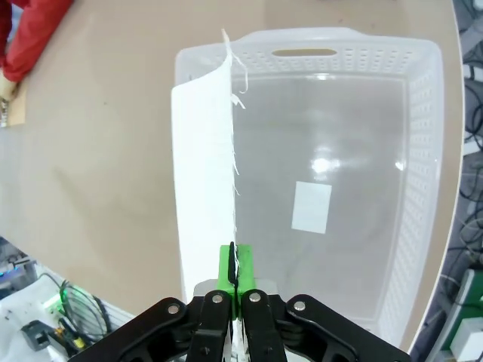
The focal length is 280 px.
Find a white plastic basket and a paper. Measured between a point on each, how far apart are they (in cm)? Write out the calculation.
White plastic basket: at (346, 120), depth ≈ 24.4 cm
Paper: at (312, 196), depth ≈ 26.8 cm
Difference in the image plane ≈ 7.8 cm
Depth difference = 26.8 - 24.4 = 2.4 cm
Straight-line distance = √(difference in the image plane² + depth difference²) = √(7.8² + 2.4²) = 8.2 cm
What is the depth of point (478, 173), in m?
0.804
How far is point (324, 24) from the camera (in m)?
0.234
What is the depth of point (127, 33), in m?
0.324
